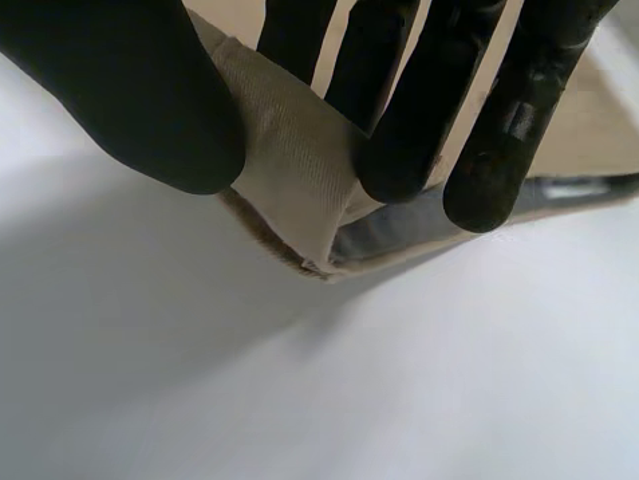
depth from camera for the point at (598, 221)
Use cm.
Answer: Looks like 34 cm.
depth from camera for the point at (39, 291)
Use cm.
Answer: Looks like 15 cm.
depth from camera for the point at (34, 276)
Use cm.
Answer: Looks like 15 cm.
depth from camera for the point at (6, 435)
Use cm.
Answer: Looks like 13 cm.
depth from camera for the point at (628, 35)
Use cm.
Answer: Looks like 57 cm.
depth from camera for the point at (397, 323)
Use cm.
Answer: Looks like 21 cm.
